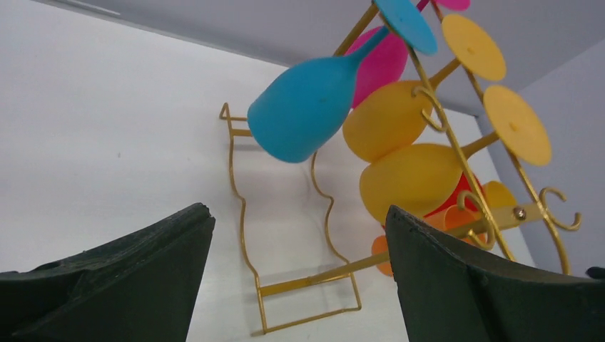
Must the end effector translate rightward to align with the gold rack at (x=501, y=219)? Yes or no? Yes.
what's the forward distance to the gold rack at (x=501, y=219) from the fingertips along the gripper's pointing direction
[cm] 2.8
